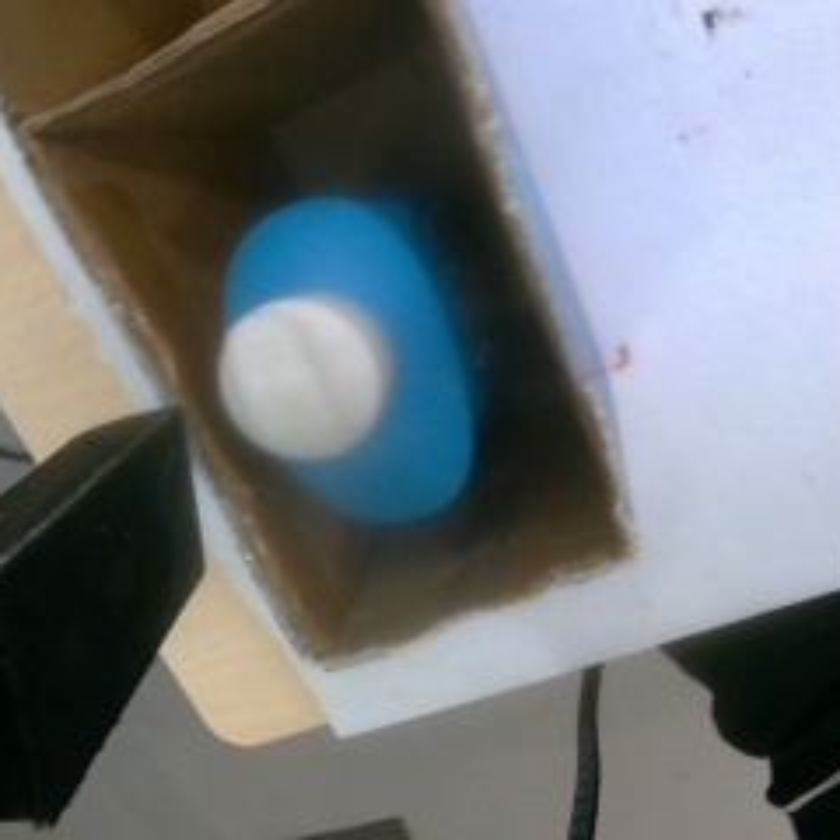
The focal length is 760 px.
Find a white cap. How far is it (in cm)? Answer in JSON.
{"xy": [302, 376], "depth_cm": 14.5}
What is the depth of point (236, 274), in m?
0.172
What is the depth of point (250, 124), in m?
0.281
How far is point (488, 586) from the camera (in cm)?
20.5
